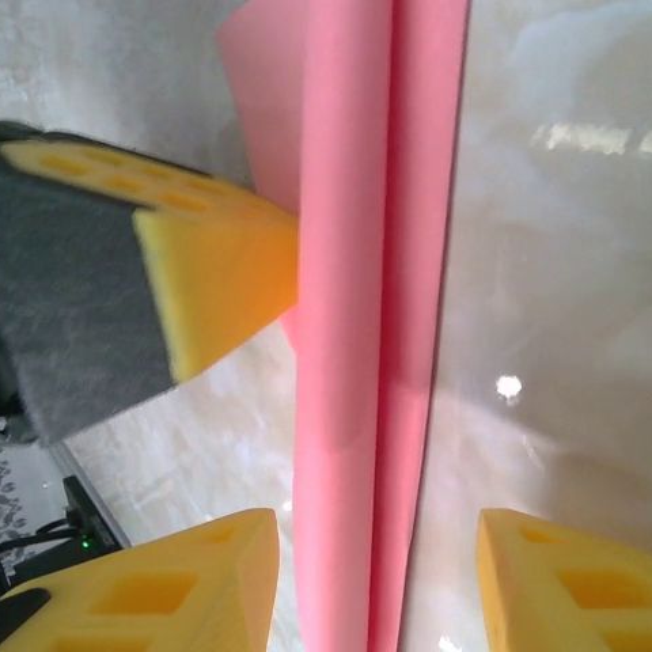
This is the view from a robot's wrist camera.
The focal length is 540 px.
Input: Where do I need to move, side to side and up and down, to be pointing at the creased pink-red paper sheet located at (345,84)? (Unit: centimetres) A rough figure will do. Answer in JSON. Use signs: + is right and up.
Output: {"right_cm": -1, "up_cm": 7}
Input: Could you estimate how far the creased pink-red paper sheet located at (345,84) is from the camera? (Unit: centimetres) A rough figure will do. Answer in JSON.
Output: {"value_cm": 9}
